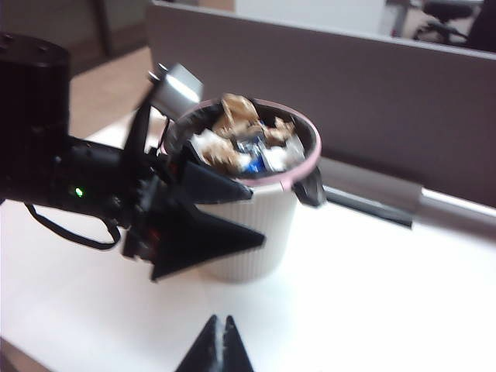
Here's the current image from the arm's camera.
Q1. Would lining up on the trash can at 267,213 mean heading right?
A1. Yes

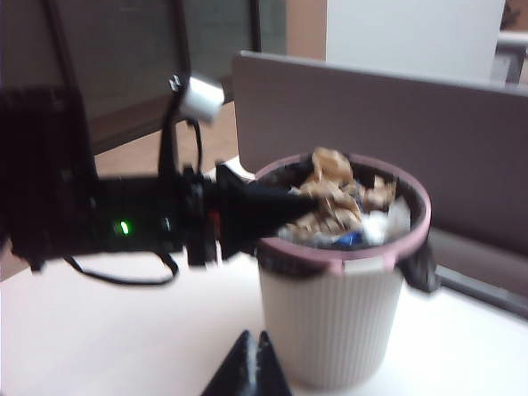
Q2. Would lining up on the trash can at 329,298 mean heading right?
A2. Yes

